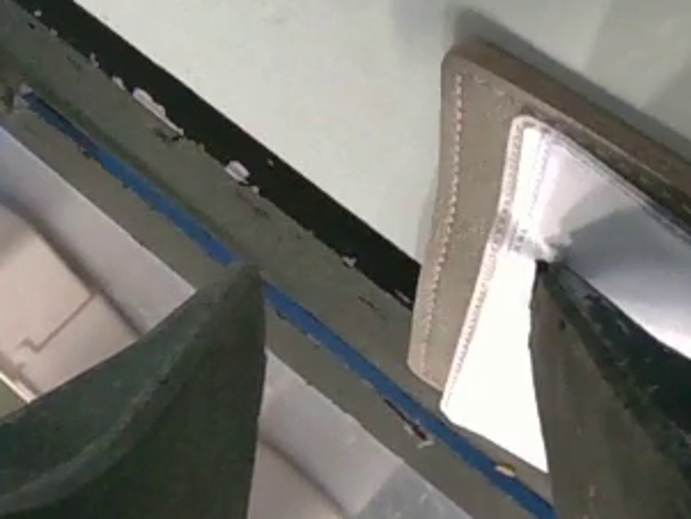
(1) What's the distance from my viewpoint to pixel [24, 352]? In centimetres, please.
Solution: It's about 50.8 centimetres away.
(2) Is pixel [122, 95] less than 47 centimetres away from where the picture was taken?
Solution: yes
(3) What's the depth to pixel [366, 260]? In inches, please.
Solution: It's 8.3 inches away.
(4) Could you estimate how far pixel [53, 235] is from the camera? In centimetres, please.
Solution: 47.6 centimetres from the camera.
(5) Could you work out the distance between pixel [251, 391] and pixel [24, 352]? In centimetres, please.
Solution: Around 40.0 centimetres.
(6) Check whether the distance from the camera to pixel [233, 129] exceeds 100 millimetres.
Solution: yes
